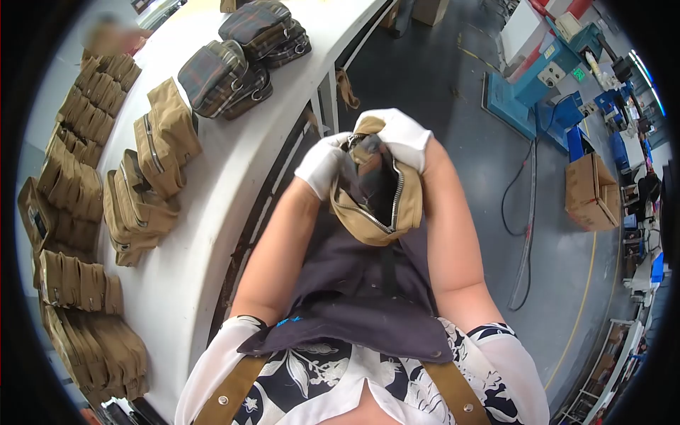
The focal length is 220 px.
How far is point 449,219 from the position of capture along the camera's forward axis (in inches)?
10.50

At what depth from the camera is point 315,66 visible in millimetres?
397

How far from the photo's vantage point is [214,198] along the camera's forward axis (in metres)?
0.346

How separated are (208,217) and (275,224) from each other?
5.92 inches

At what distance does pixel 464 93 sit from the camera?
55.82 inches

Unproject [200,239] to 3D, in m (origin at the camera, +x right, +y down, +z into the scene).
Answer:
(-0.267, 0.046, 0.333)

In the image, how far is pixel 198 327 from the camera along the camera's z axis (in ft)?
1.057

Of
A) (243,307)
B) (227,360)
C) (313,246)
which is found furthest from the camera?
(313,246)

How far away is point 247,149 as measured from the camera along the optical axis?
360 mm

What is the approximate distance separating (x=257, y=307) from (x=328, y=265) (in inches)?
9.31

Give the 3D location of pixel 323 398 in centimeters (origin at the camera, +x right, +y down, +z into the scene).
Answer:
(-2.1, 17.1, 14.7)

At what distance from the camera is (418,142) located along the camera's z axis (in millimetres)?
244

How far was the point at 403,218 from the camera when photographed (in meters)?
0.259

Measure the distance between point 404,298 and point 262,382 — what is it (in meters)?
0.362

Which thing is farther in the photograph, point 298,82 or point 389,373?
point 298,82

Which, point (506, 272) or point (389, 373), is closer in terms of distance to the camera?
point (389, 373)

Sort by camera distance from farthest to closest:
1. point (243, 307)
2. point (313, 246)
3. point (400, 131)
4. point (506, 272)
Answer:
point (506, 272) > point (313, 246) > point (243, 307) > point (400, 131)

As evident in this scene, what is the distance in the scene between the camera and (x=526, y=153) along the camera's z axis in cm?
134.3

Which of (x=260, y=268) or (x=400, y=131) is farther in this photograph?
(x=260, y=268)

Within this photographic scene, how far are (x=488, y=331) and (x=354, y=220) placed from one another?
0.230m

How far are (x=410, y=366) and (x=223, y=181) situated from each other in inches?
16.00

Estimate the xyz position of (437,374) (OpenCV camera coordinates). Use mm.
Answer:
(90, 158, 157)

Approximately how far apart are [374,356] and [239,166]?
36.8cm
